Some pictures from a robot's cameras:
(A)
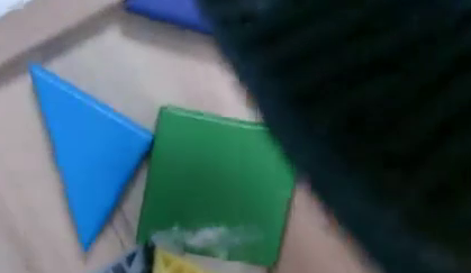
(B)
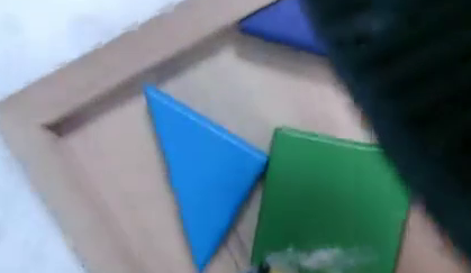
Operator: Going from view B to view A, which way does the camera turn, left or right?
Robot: right
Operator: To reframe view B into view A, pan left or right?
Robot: right
